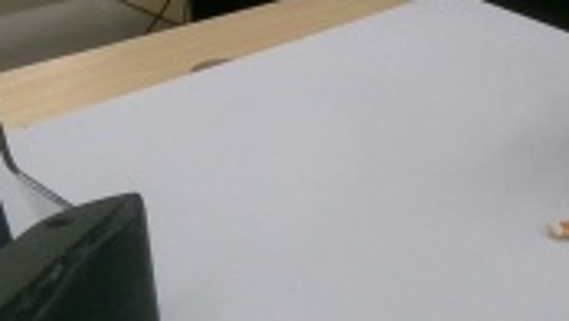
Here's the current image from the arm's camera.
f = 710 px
The point at (240, 178) lies at roughly 35.7 cm from the camera.
The point at (112, 129) sits 38.9 cm from the camera.
Measured from the camera, the farther of the point at (331, 158) and the point at (420, 250) is the point at (331, 158).
